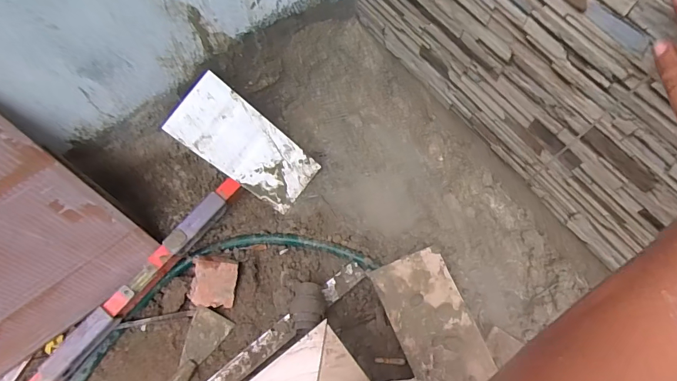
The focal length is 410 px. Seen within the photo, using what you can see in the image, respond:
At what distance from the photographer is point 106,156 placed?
60.6 centimetres

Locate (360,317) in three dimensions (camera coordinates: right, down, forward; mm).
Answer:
(37, 214, 684)

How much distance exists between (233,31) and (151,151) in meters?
0.240

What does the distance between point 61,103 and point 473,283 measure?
647 mm

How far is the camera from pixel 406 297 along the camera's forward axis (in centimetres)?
65.0

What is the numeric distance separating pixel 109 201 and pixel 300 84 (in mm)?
374

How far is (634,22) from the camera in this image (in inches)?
13.33

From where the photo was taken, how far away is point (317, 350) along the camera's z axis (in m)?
0.517

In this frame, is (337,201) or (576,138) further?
(337,201)

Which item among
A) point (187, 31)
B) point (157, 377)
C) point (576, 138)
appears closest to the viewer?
point (576, 138)

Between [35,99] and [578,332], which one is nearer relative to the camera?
[578,332]

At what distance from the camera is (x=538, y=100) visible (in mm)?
480

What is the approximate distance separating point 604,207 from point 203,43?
0.554 metres

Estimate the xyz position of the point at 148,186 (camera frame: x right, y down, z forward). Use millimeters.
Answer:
(-323, -6, 692)

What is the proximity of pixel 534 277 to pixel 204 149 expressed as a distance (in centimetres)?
56.5

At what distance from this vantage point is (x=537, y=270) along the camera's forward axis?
0.660m

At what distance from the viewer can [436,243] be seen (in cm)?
68.9

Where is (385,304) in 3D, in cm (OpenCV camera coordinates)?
(7.6, 18.2, 65.1)

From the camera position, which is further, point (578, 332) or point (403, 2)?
point (403, 2)

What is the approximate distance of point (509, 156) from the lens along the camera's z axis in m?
0.594

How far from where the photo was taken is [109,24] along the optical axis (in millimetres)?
451

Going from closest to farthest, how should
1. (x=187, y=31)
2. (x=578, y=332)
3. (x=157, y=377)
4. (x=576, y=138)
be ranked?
(x=578, y=332)
(x=576, y=138)
(x=187, y=31)
(x=157, y=377)

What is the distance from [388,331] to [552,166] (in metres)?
0.356
